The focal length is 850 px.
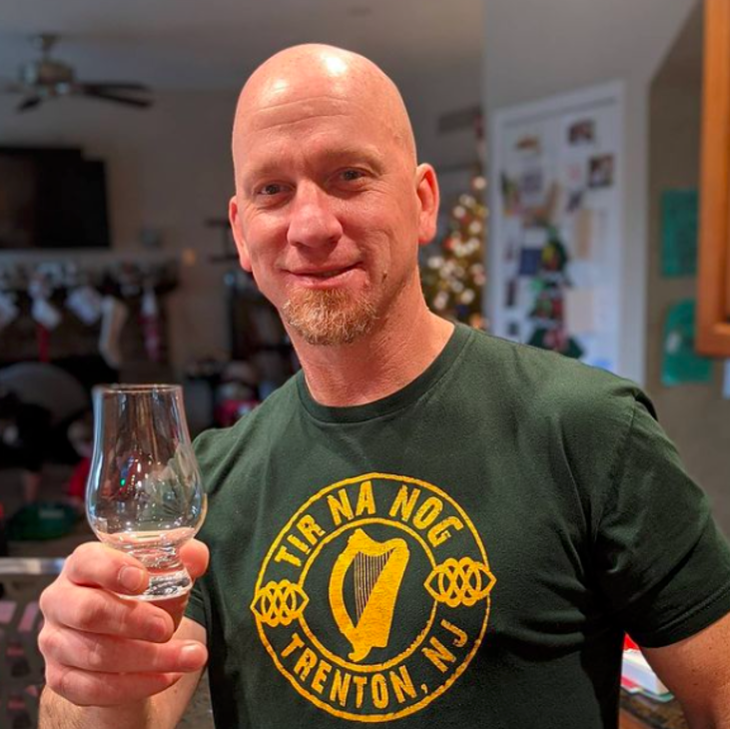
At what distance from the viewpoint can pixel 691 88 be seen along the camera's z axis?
8.58 feet

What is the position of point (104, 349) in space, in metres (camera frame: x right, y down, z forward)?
(-2.34, -0.14, 7.65)

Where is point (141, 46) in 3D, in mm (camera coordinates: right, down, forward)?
(-1578, -2243, 5994)

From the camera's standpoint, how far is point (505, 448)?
38.5 inches

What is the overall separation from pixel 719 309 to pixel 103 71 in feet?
20.4

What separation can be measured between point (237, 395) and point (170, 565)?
6.66 metres

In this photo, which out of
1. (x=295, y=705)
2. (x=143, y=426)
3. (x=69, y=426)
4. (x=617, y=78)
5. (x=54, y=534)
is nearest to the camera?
(x=143, y=426)

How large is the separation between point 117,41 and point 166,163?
2256 mm

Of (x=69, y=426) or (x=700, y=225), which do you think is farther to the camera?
(x=69, y=426)

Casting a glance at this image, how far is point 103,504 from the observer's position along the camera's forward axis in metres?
0.81

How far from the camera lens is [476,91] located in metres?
6.71

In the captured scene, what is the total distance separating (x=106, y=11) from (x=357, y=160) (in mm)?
4644

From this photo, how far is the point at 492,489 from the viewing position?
96 cm

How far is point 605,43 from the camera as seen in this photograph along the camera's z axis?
2.79 meters

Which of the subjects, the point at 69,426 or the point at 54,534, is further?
the point at 69,426

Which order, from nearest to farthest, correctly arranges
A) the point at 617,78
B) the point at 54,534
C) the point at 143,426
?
the point at 143,426 < the point at 617,78 < the point at 54,534

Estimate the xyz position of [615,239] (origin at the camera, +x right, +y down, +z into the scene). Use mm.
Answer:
(824, -412, 2791)

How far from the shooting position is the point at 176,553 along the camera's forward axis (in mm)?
826

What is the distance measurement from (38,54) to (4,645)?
18.5ft

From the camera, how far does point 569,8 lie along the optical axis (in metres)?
2.95

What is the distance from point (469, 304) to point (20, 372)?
380 cm

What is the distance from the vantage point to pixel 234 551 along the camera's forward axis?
106 centimetres

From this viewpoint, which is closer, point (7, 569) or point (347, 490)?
point (347, 490)
